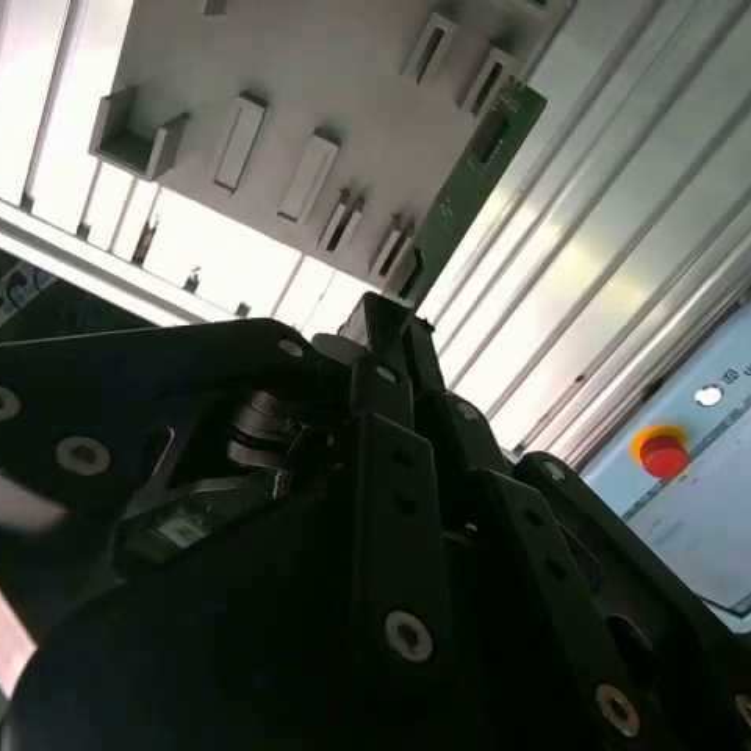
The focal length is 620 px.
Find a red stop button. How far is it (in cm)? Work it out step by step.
Location: (662, 454)
Endpoints: (643, 467), (684, 446)
Size in the image = √((684 − 643)² + (467 − 446)²) = 46 px
True size ≈ 2.9 cm
Depth = focal length × true size ÷ size in the image = 620 × 2.9 ÷ 46 = 39.1 cm
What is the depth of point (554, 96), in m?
0.352
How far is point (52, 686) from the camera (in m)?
0.053
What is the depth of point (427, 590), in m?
0.073
